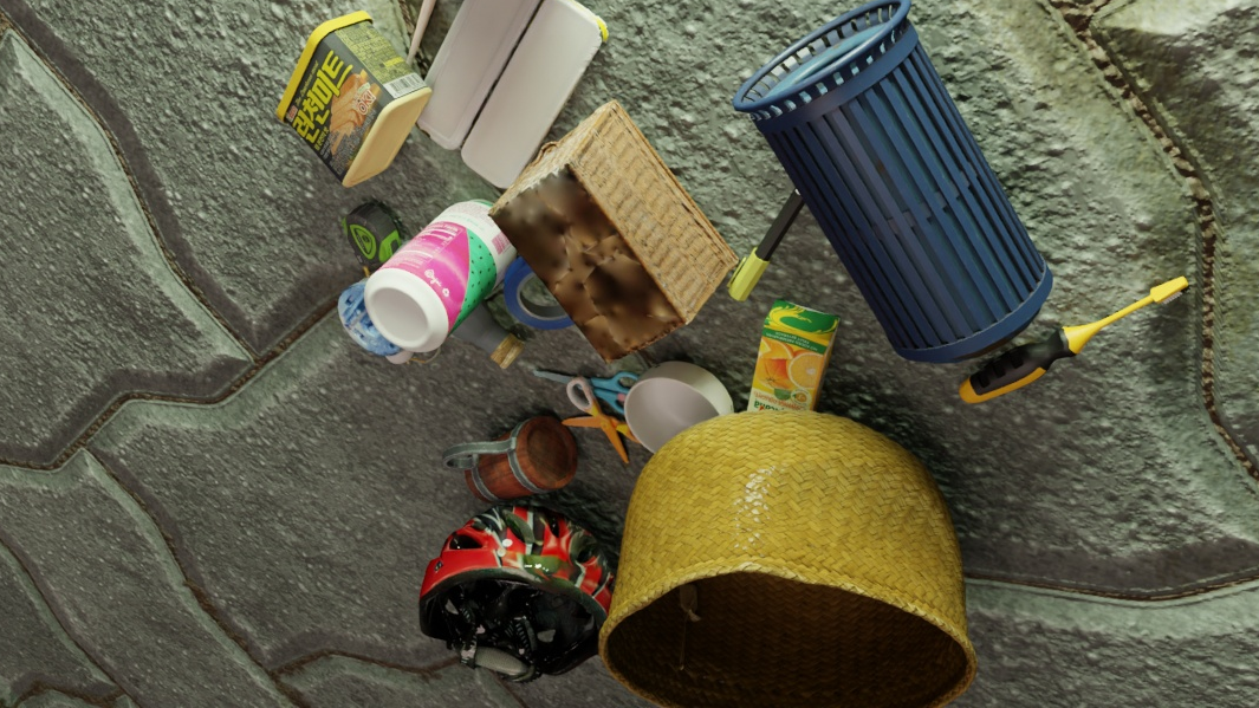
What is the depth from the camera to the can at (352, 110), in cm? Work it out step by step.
Opposite edges: (306, 44), (402, 145)
Actual span parallel to the image plane ≈ 13.2 cm
Apparent span = √((402 - 306)² + (145 - 44)²) = 139 px
Focal length ≈ 1080 px
Depth = focal length × actual span / apparent span = 1080 × 13.2 / 139 = 102.6 cm
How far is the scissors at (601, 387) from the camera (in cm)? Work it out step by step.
Opposite edges: (533, 370), (624, 407)
Actual span parallel to the image plane ≈ 10.3 cm
Apparent span = √((624 - 533)² + (407 - 370)²) = 98 px
Depth = focal length × actual span / apparent span = 1080 × 10.3 / 98 = 113.5 cm
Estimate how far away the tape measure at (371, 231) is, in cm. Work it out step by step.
Opposite edges: (352, 209), (391, 257)
Actual span parallel to the image plane ≈ 6.4 cm
Apparent span = √((391 - 352)² + (257 - 209)²) = 62 px
Depth = focal length × actual span / apparent span = 1080 × 6.4 / 62 = 111.5 cm
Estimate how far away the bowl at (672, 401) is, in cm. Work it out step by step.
Opposite edges: (629, 428), (719, 380)
Actual span parallel to the image plane ≈ 10.0 cm
Apparent span = √((719 - 629)² + (428 - 380)²) = 102 px
Depth = focal length × actual span / apparent span = 1080 × 10.0 / 102 = 105.9 cm
